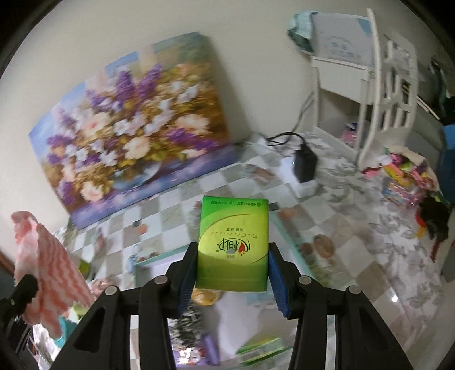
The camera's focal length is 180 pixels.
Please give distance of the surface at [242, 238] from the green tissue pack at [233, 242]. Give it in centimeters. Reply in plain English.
approx 0.6 cm
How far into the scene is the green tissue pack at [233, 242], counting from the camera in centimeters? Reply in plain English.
Looks like 10.6 cm.
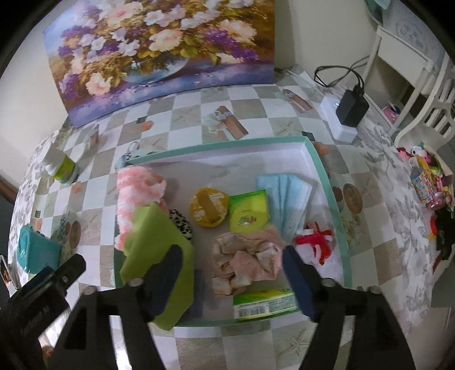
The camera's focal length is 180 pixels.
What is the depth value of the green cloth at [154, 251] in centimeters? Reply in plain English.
It's about 14.3 cm away.
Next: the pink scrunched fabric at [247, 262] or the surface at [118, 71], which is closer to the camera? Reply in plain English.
The pink scrunched fabric at [247, 262] is nearer the lens.
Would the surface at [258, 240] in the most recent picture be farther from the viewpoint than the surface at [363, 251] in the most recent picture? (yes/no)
No.
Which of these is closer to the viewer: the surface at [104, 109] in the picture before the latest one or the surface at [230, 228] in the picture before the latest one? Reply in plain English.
Closer: the surface at [230, 228] in the picture before the latest one
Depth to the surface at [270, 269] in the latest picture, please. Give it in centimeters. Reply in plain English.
It's 16.6 cm away.
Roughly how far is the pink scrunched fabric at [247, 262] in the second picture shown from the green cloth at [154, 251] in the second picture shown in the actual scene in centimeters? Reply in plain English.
My estimate is 8.9 cm.
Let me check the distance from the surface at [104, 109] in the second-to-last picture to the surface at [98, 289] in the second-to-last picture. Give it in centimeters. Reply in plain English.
42.7 cm or so.
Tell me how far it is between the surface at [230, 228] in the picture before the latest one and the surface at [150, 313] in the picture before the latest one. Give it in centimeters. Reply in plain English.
About 7.0 cm apart.
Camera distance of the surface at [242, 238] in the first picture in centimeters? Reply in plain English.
The depth is 10.7 cm.
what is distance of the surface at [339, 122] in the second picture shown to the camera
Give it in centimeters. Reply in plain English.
It's about 26.4 cm away.
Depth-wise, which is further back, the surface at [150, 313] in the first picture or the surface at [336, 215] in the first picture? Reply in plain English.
The surface at [336, 215] in the first picture, it's more distant.
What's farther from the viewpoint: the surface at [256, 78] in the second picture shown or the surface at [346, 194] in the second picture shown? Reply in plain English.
That's the surface at [256, 78] in the second picture shown.
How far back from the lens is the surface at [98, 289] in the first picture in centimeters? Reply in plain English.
Roughly 27.0 cm.
